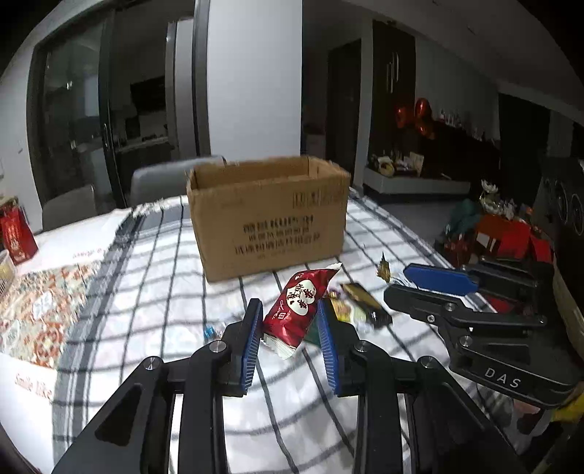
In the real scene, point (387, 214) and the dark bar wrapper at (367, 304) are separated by 34.7 cm, point to point.
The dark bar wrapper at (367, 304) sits 27.9 cm from the camera.
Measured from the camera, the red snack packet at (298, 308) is 11.2 cm away.
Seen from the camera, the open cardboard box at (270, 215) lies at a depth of 30.1 cm.
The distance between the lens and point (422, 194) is 243.8 cm.
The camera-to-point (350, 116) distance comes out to 251.4 cm.
